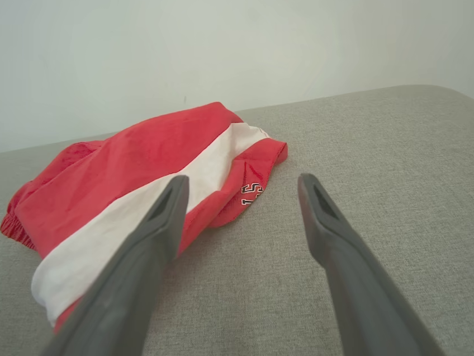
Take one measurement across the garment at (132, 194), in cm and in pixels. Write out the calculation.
True size ≈ 19.5 cm
Edges: (38, 251), (247, 125)
Size in the image = √((247 − 38)² + (251 − 125)²) = 244 px
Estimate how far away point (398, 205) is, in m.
0.23
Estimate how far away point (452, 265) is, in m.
0.18
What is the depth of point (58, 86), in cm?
59.8
